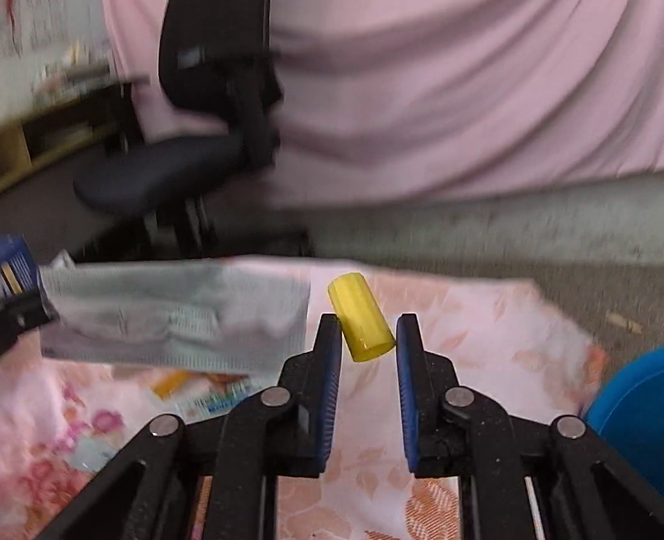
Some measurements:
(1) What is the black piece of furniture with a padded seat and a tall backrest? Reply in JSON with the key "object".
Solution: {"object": "office chair"}
(2) How far does pixel (364, 125) lie from the point of view of this shot? Reply in plain English.
Solution: Maybe 35.2in.
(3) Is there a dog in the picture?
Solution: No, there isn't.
(4) Which is nearer to the camera, would you say: the small yellow cap at (359, 318) or pixel (348, 489)? Reply in plain English.
Solution: The small yellow cap at (359, 318) is the nearer one.
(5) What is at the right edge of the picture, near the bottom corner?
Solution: It is a rounded blue object, only partly in view.
(6) As seen in the photo, which lies farther from the camera: pixel (74, 305) or pixel (521, 180)? Reply in plain English.
Solution: The more distant is pixel (521, 180).
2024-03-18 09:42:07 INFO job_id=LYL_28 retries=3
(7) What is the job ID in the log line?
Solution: LYL_28
(8) Please tell me the depth of pixel (575, 143) as seen from the camera. Reply in plain English.
Solution: The depth is 28.7in.
